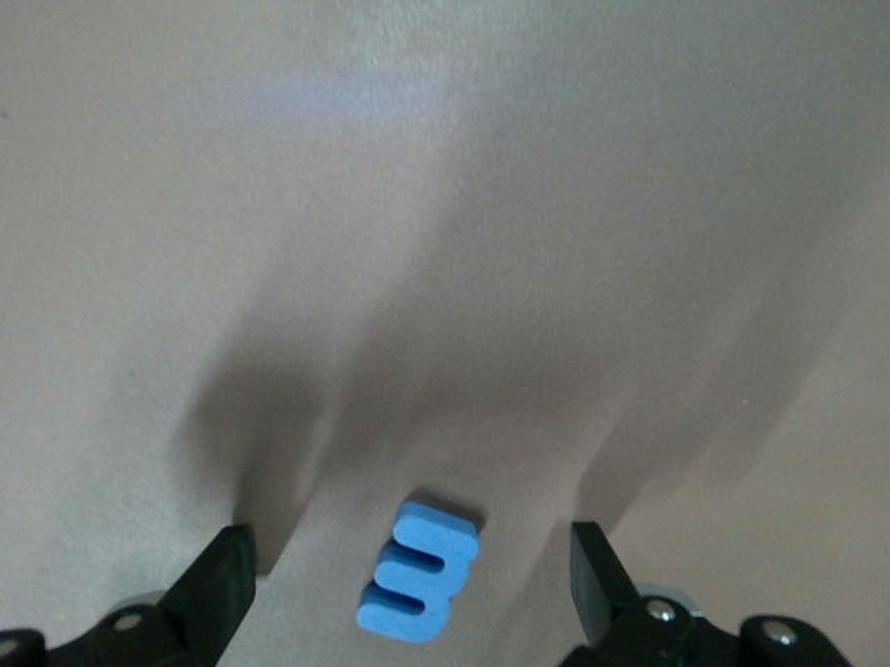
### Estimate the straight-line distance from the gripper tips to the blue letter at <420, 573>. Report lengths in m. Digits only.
0.019

